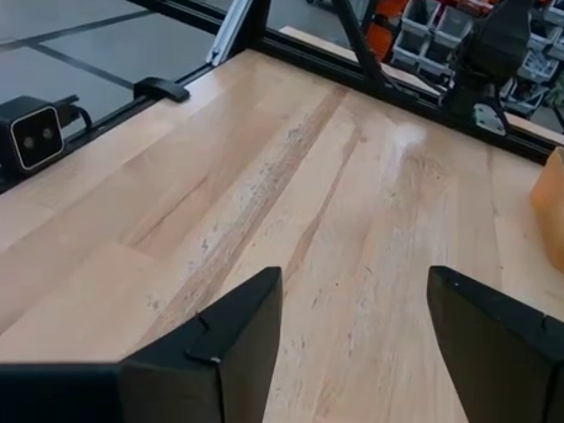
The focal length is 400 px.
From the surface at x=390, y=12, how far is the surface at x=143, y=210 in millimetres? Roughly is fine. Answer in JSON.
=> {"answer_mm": 2401}
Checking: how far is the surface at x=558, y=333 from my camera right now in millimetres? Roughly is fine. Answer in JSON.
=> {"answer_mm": 63}
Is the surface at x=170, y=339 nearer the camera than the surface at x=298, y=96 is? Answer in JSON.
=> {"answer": true}
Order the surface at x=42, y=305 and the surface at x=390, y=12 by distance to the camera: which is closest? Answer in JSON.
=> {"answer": "surface at x=42, y=305"}
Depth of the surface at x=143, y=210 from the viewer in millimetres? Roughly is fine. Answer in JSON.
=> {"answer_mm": 345}
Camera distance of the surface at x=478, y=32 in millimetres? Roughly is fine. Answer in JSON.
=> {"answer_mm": 534}
